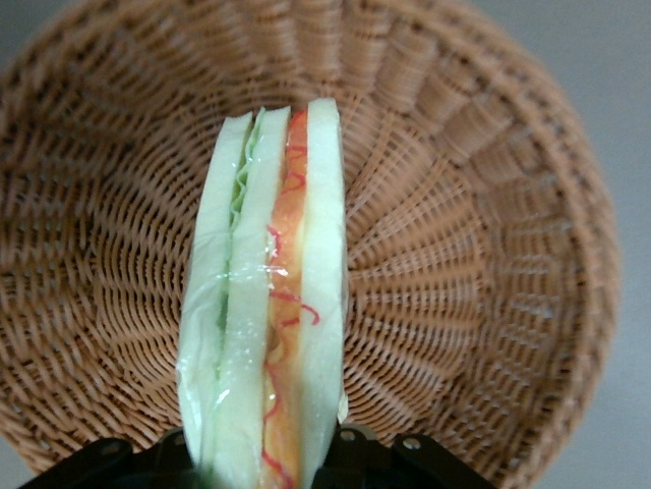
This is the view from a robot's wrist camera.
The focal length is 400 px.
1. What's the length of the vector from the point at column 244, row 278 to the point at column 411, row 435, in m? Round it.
roughly 0.07 metres
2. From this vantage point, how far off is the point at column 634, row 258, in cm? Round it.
Around 22 centimetres.
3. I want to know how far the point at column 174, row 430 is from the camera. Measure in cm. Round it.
About 12 centimetres.
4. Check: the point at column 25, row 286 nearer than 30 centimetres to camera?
yes
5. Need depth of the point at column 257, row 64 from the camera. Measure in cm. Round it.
I'd say 18 centimetres.
